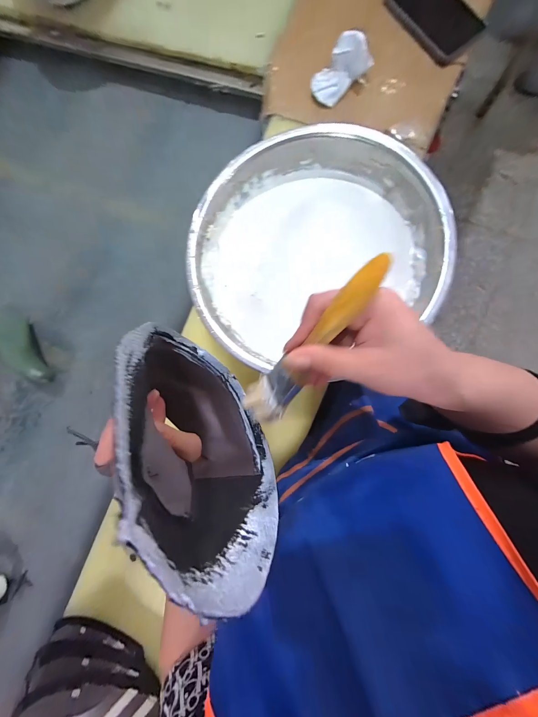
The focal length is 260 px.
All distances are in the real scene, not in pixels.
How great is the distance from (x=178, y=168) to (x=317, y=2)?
1.238 ft

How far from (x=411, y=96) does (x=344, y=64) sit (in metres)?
0.13

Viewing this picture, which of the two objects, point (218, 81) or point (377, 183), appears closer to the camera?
point (377, 183)

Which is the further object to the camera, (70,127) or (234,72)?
(70,127)

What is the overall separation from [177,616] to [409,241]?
554 mm

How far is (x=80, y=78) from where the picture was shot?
0.61m

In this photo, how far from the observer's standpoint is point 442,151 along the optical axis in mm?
1358

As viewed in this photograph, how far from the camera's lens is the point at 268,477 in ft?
0.72

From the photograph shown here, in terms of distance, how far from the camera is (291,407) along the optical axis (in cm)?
41.9

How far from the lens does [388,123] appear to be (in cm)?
45.8

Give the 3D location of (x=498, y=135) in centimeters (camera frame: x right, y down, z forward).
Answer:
(111.8, -108.7, 124.7)

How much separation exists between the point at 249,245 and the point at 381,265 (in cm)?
29.6

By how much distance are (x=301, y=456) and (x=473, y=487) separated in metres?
0.25

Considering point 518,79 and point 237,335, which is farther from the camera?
point 518,79

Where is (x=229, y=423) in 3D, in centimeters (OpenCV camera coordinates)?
(-4.3, 7.1, 27.8)

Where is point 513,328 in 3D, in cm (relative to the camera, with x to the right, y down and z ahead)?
(106.9, -13.1, 112.1)

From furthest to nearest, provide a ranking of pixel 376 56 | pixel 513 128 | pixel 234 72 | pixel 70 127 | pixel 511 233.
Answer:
pixel 513 128 → pixel 511 233 → pixel 70 127 → pixel 234 72 → pixel 376 56

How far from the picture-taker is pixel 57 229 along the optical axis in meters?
0.56

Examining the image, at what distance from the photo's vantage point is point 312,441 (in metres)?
0.39

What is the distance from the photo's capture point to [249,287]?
0.40 m

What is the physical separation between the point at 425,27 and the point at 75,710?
114.5cm

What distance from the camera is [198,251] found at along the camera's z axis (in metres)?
0.37

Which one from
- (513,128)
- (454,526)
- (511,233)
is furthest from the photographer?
(513,128)
